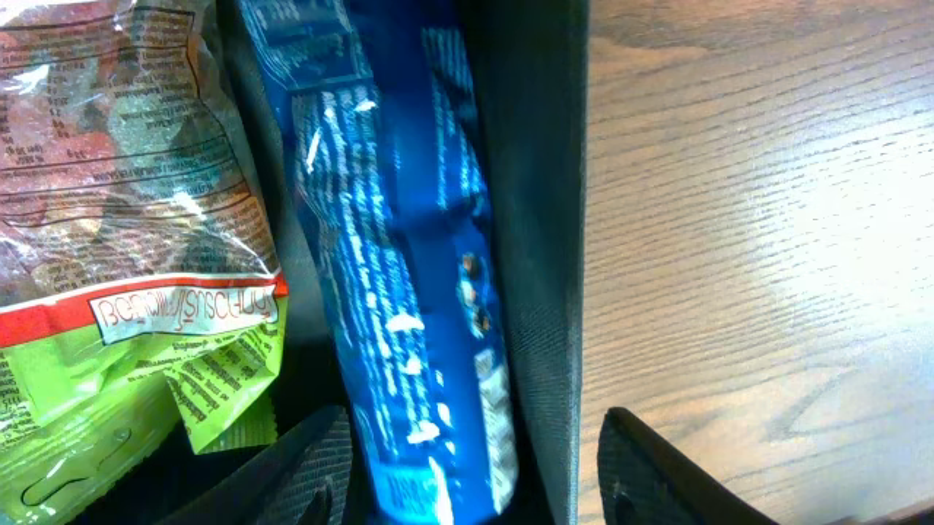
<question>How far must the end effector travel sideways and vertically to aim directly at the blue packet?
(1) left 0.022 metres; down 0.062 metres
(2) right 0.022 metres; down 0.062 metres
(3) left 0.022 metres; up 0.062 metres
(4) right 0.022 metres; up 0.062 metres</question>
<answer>3</answer>
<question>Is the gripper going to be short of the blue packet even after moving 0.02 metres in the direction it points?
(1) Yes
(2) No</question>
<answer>1</answer>
